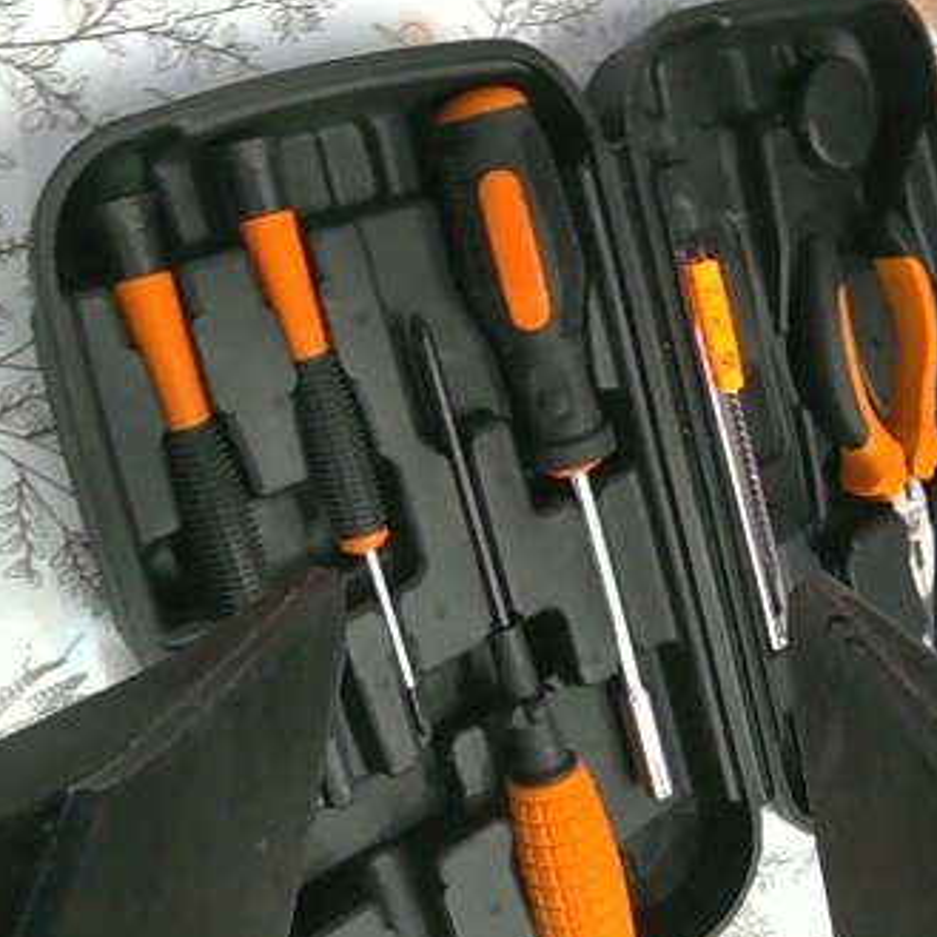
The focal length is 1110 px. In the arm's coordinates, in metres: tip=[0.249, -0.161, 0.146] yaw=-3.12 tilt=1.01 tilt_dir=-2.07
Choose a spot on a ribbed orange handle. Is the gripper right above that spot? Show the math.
Ribbed orange handle: pixel (565, 847)
Going straight down, the gripper lands at: (247, 515)
Error right in the image ≈ 0.080 m
Error up in the image ≈ -0.092 m
Image right, in the arm's axes = (cos(yaw), sin(yaw)) = (cos(-3.12), sin(-3.12)) = (-1.000, -0.022)
Image up, in the arm's axes = (-sin(yaw), cos(yaw)) = (0.022, -1.000)
Move = error right × image right + error up × image up = 0.080 × (-1.000, -0.022) + (-0.092) × (0.022, -1.000) = (-0.082, 0.090) m
Target = tip + move = (0.249, -0.161) + (-0.082, 0.090) = (0.167, -0.071) m
Length of the move = √((-0.082)² + 0.090²) = 0.122 m
Lined up (within 0.02 m)? 0.122 ≥ 0.02, so no
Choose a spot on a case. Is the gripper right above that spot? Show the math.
Case: pixel (704, 140)
Going straight down, the gripper lands at: (247, 515)
Error right in the image ≈ 0.152 m
Error up in the image ≈ 0.102 m
Image right, in the arm's axes = (cos(yaw), sin(yaw)) = (cos(-3.12), sin(-3.12)) = (-1.000, -0.022)
Image up, in the arm's axes = (-sin(yaw), cos(yaw)) = (0.022, -1.000)
Move = error right × image right + error up × image up = 0.152 × (-1.000, -0.022) + 0.102 × (0.022, -1.000) = (-0.150, -0.105) m
Target = tip + move = (0.249, -0.161) + (-0.150, -0.105) = (0.099, -0.266) m
Length of the move = √((-0.150)² + (-0.105)²) = 0.183 m
Lined up (within 0.02 m)? 0.183 ≥ 0.02, so no
